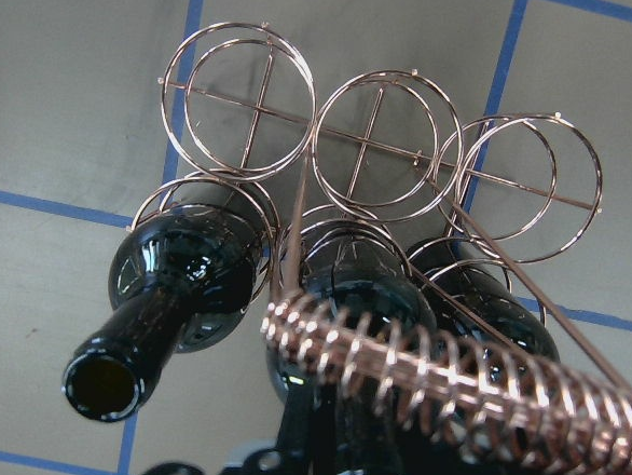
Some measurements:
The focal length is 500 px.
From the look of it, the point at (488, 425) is 0.101 m from the camera.
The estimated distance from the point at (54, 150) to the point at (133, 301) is 0.252 m.
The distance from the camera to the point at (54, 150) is 0.392 m.
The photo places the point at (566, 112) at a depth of 0.381 m.
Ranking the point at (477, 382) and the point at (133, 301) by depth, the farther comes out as the point at (133, 301).
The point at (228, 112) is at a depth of 0.384 m.
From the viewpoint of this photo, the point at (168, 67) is 0.356 m away.
